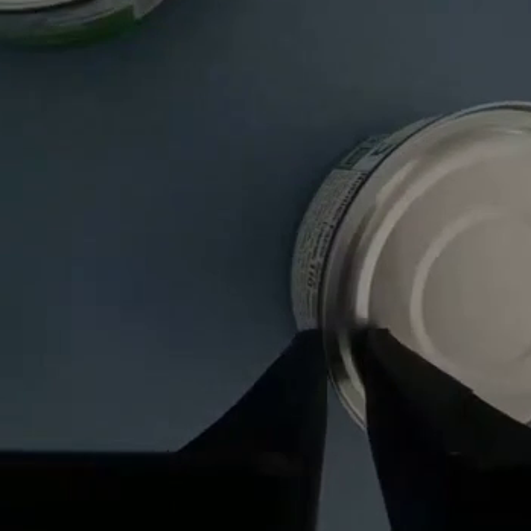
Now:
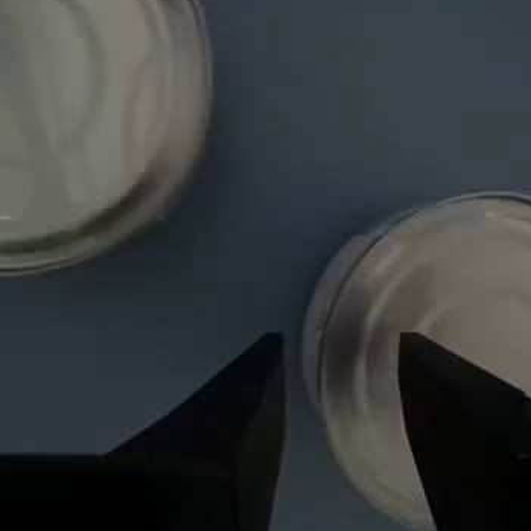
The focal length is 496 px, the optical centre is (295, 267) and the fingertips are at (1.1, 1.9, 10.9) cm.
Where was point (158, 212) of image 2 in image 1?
[134, 2]
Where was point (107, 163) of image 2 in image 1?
out of view
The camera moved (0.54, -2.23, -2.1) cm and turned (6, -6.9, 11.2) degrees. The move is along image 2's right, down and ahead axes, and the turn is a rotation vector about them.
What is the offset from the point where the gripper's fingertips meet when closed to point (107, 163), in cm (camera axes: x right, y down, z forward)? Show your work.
In image 1: out of view, so can't triangulate
Depth ≈ 10.5 cm
Right of the camera = (x - centre x) × depth / focal length = (107 - 295) × 10.5 / 496 = -4.0 cm
Down from the camera = (y - centre y) × depth / focal length = (163 - 267) × 10.5 / 496 = -2.2 cm
Offset = (right, down, depth) - fingertips = (-4.0, -2.2, 10.5) - (1.1, 1.9, 10.9) = (-5.1, -4.1, -0.4) cm
If I closed now, would that point be between the fingertips? no
